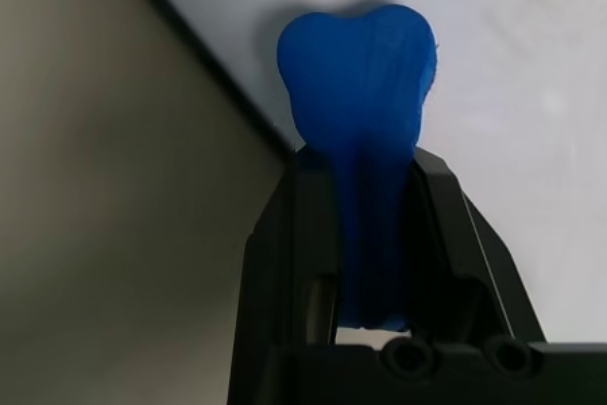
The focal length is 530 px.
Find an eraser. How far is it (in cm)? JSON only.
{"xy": [356, 92], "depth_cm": 12.0}
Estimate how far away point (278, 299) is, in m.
0.08
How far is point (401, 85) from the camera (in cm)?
12.1
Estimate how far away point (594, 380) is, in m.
0.06
